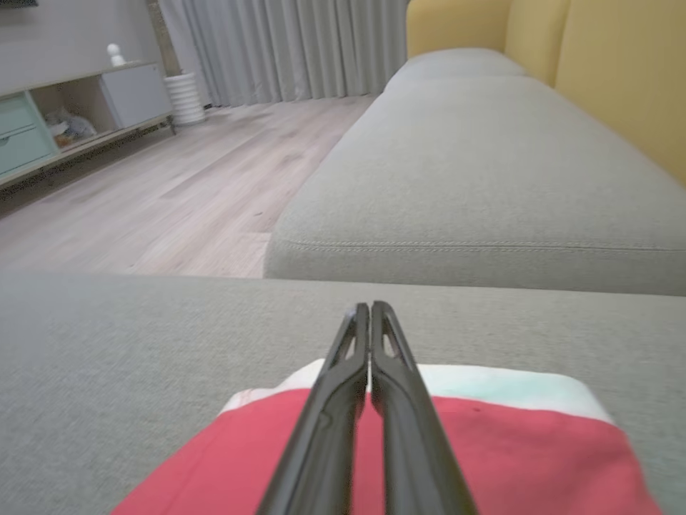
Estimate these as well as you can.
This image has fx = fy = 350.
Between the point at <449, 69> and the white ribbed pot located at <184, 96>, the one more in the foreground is the point at <449, 69>.
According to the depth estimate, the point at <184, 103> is 2.9 meters from the camera.
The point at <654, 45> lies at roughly 0.6 meters from the camera.
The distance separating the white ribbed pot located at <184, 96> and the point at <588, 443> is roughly 3.3 meters.
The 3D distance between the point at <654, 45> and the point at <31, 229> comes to 2.1 meters.
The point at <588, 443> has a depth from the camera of 0.1 meters.
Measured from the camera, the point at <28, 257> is 1.3 meters away.
